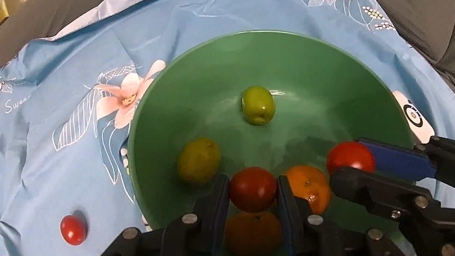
Operator: Judging from the image, how far is the green bowl at (x=307, y=43) from the yellow-green fruit at (x=198, y=165)?
Robot: 14.9 cm
Operator: Judging from the image, how far is the green fruit at (x=258, y=105) from the blue floral cloth at (x=222, y=9)?
Robot: 28.5 cm
Operator: Tell me how wide the green fruit at (x=258, y=105) is.
Robot: 3.4 cm
Operator: Edge to edge, how wide is the yellow-green fruit at (x=198, y=165)?
Robot: 3.4 cm
Operator: Between the yellow-green fruit at (x=198, y=165) and the blue floral cloth, which is at greater depth?
Robot: The blue floral cloth
